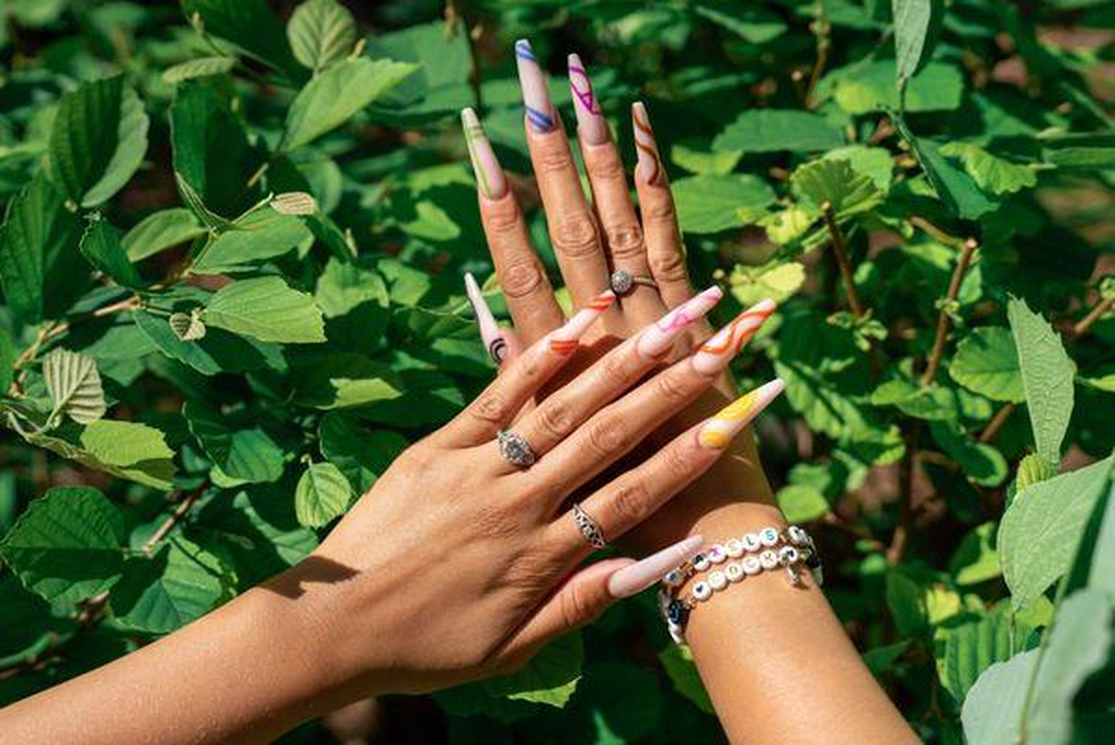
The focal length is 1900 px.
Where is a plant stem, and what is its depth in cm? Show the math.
Pixel: (946, 311)
Edges: (924, 386), (970, 239)
Span in the image = sqrt((970 - 924)^2 + (386 - 239)^2) = 154 px
True span: about 6.2 cm
Distance = focal length * true span / span in the image = 1900 * 6.2 / 154 = 76.5 cm
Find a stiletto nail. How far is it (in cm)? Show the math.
Pixel: (652, 568)
Edges: (609, 593), (702, 539)
Span in the image = sqrt((702 - 609)^2 + (593 - 539)^2) = 108 px
True span: about 3.7 cm
Distance = focal length * true span / span in the image = 1900 * 3.7 / 108 = 65.1 cm
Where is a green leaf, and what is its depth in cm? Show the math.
Pixel: (1043, 377)
Edges: (1022, 300), (1060, 459)
Span in the image = sqrt((1060 - 1022)^2 + (459 - 300)^2) = 163 px
True span: about 5.4 cm
Distance = focal length * true span / span in the image = 1900 * 5.4 / 163 = 62.9 cm
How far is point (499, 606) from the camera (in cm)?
65.9
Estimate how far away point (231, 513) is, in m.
0.71
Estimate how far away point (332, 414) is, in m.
0.70
